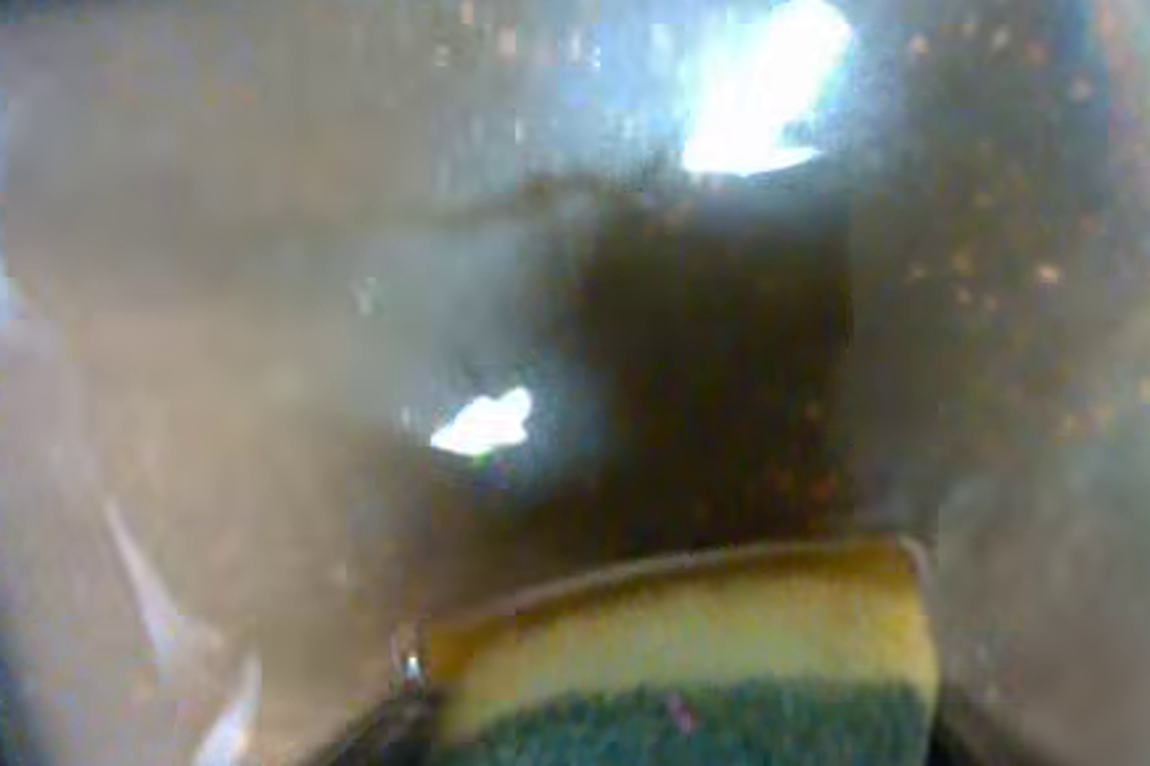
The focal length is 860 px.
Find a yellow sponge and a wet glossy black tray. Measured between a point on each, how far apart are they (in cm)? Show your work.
Yellow sponge: at (686, 651), depth ≈ 8.0 cm
Wet glossy black tray: at (236, 336), depth ≈ 9.9 cm
Gap in the image plane ≈ 6.1 cm
Depth gap = 9.9 - 8.0 = 1.9 cm
Straight-line distance = sqrt(gap in the image plane^2 + depth gap^2) = sqrt(6.1^2 + 1.9^2) = 6.4 cm
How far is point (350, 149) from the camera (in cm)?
9.5
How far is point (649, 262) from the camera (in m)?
0.096
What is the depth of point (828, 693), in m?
0.078
